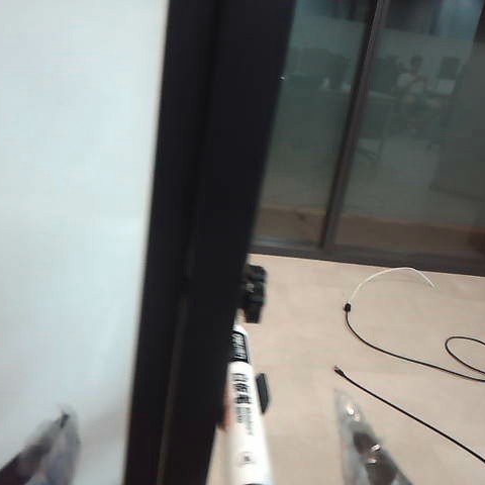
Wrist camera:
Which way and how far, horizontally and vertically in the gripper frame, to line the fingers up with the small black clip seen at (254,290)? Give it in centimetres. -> Right: 0.8 cm; down: 2.9 cm.
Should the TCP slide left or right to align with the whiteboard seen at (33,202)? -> Left.
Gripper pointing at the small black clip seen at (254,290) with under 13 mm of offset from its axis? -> Nope.
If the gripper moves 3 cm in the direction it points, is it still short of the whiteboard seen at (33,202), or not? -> Yep.
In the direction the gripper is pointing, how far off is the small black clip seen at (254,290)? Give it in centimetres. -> 8.1 cm.
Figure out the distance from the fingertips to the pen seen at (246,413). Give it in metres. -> 0.095 m.
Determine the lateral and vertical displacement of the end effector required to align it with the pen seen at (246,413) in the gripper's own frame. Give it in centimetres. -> Right: 0.6 cm; down: 7.4 cm.
